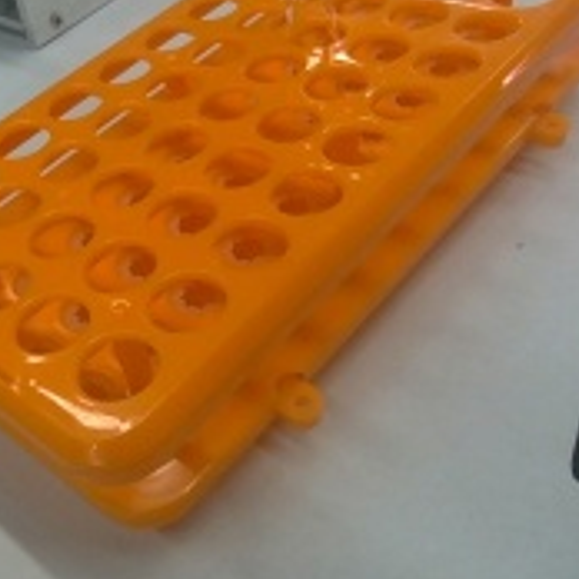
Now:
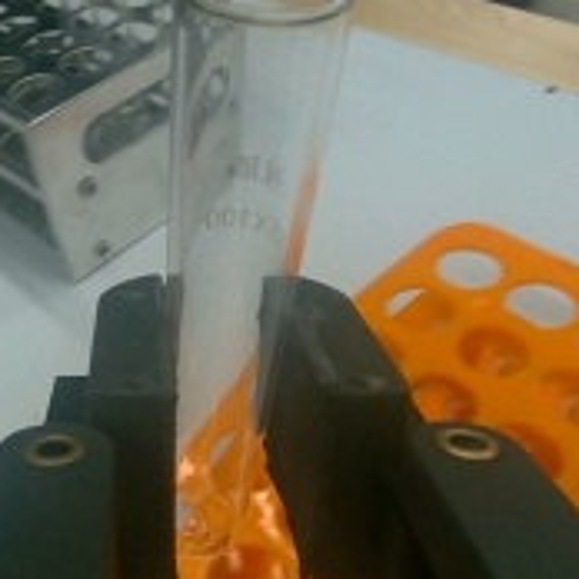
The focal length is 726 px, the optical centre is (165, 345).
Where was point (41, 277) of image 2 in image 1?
[9, 50]
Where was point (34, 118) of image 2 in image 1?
out of view
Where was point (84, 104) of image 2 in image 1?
out of view
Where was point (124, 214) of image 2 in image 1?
out of view
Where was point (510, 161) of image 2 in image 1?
out of view
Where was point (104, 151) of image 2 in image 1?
out of view
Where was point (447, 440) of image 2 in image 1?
on the gripper
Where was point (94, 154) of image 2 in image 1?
out of view
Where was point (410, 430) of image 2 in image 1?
on the gripper
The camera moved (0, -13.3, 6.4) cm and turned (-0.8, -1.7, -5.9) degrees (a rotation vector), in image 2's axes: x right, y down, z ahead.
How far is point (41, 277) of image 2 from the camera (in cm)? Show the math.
Same point in image 1: (9, 50)
Lens distortion: small
Corrected for the turn = (9, 50) rotated by (0.8, 1.7, 5.9) degrees = (62, 26)
Parallax in y = 26 − 277 = -251 px
Pixels from centre = 26 − 345 = -319 px
Depth = (focal length × move down − pixels from centre × move ahead) / parallax = (726 × (-13.3) − (-319) × 6.4) / (-251) = (-9655.8 − (-2041.6)) / (-251) = -7614.2 / (-251) = 30.3 cm
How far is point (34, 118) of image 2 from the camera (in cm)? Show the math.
Same point in image 1: out of view, so can't triangulate
Depth by eye ≈ 24.5 cm
